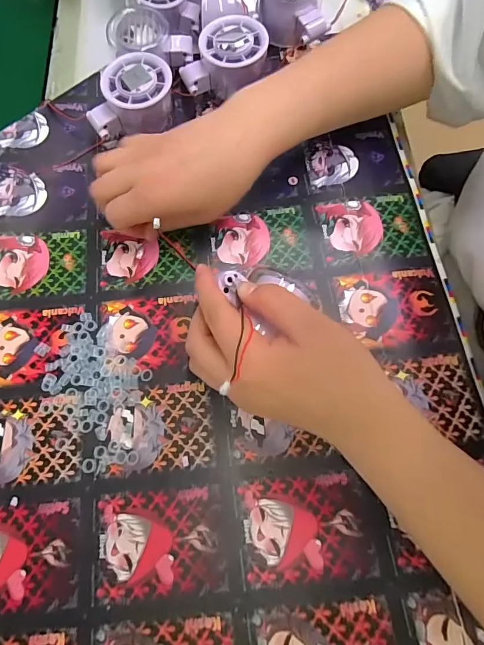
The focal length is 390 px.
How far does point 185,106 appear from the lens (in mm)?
348

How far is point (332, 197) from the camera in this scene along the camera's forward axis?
329 mm

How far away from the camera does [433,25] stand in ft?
0.863

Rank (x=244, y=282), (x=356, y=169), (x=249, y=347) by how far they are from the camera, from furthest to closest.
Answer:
(x=356, y=169)
(x=244, y=282)
(x=249, y=347)

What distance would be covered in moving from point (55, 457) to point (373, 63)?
0.359m

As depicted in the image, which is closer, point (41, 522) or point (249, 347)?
point (249, 347)

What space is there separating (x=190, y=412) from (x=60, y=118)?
286 mm

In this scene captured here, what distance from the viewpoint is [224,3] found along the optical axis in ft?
1.054

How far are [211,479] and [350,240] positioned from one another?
20.5 centimetres

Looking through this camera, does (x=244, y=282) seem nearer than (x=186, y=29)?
Yes

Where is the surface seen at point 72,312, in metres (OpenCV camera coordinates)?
(-0.136, -0.010, 0.300)

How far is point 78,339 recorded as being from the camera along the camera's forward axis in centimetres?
29.3

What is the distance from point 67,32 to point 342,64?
30.2cm

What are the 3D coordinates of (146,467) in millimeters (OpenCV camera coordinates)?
(-67, 94, 279)

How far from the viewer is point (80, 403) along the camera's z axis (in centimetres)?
28.4

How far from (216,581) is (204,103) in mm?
375

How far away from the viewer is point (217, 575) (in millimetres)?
267

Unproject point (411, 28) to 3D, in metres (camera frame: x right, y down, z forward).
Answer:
(0.121, -0.213, 0.264)

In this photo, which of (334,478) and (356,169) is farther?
(356,169)

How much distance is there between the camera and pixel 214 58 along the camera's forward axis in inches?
11.81

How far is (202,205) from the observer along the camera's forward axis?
0.860 feet

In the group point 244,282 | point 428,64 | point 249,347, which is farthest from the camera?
point 428,64

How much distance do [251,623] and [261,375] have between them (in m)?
0.154
